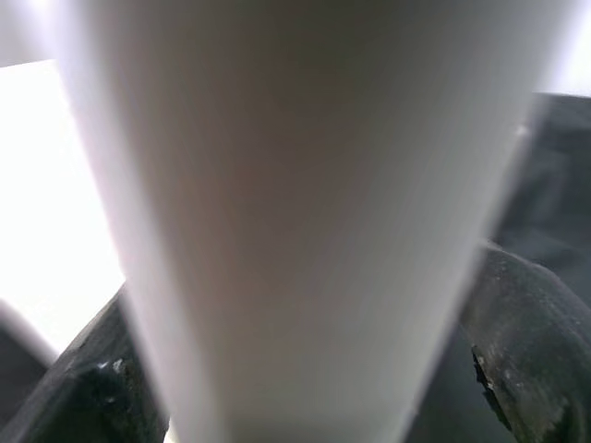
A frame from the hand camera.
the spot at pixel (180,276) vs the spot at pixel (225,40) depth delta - 0.021 metres.
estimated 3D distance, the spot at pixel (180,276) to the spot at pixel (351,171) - 0.035 metres.
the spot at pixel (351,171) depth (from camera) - 0.051 metres.
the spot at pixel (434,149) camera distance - 0.051 metres.
